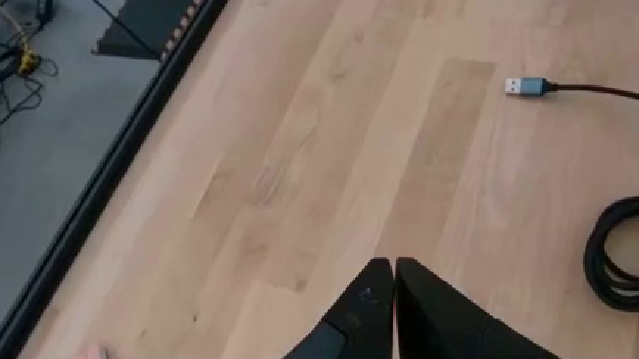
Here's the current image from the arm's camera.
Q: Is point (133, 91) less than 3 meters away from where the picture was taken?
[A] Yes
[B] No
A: [A] Yes
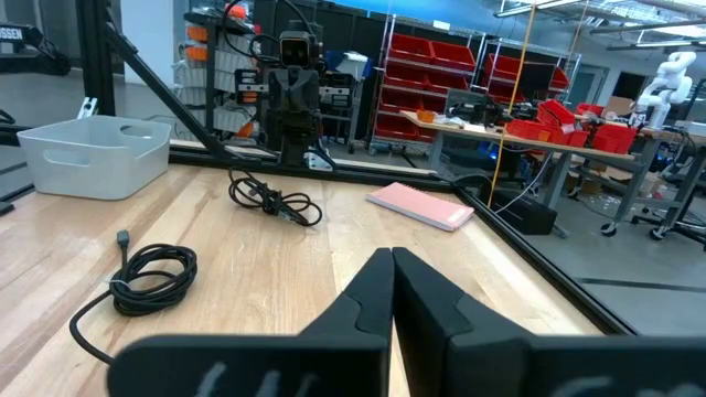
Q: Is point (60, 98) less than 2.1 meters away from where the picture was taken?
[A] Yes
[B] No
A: [B] No
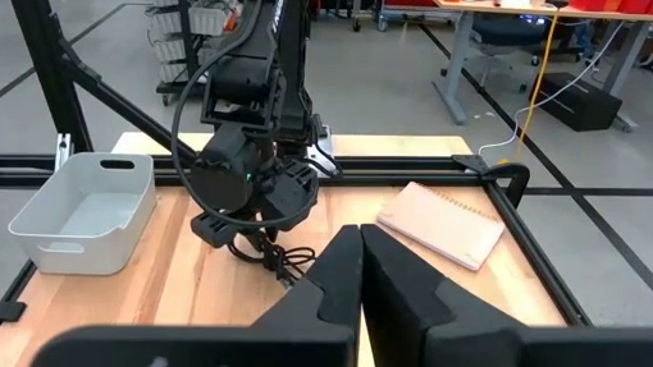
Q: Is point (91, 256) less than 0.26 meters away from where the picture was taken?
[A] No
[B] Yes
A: [A] No
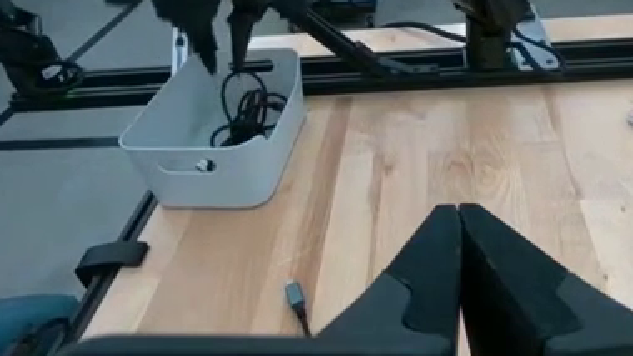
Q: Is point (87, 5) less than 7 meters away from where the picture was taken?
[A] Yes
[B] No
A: [A] Yes
